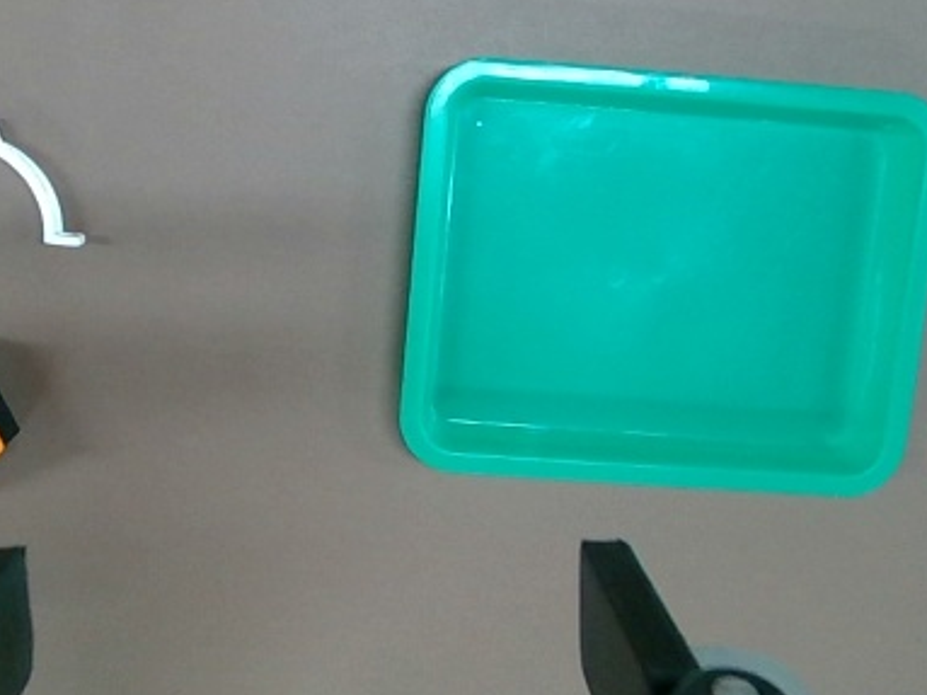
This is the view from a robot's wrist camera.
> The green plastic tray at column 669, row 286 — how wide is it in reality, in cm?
33.1 cm
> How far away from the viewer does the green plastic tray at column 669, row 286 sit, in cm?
61.9 cm
